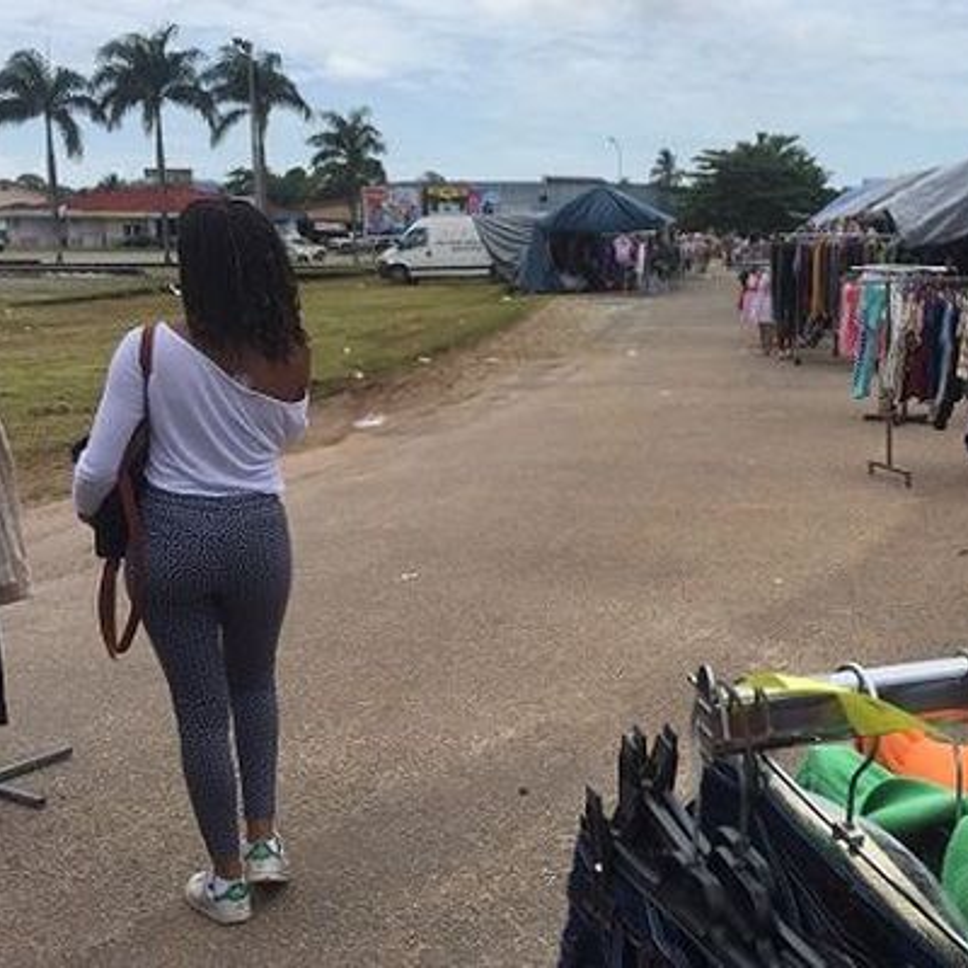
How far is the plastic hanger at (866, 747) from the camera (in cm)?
162.6
